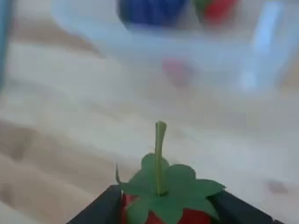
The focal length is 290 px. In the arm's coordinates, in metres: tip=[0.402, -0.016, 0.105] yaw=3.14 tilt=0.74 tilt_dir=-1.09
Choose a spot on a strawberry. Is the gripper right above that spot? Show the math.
Strawberry: at (164, 216)
Spot straight below the gripper: (163, 194)
Error right in the picture ~ 0.007 m
Error up in the picture ~ -0.009 m
Picture right, in the arm's axes = (cos(yaw), sin(yaw)) = (cos(3.14), sin(3.14)) = (-1.000, 0.002)
Picture up, in the arm's axes = (-sin(yaw), cos(yaw)) = (-0.002, -1.000)
Move = error right * picture right + error up * picture up = 0.007 * (-1.000, 0.002) + (-0.009) * (-0.002, -1.000) = (-0.007, 0.009) m
New position = tip + move = (0.402, -0.016) + (-0.007, 0.009) = (0.395, -0.007) m
Distance to move = sqrt((-0.007)**2 + 0.009**2) = 0.011 m
Lined up (within 0.02 m)? 0.011 < 0.02, so yes
